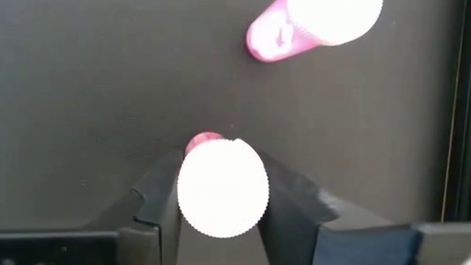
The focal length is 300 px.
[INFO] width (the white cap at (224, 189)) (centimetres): 2.4
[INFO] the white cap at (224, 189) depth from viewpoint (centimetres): 7.7
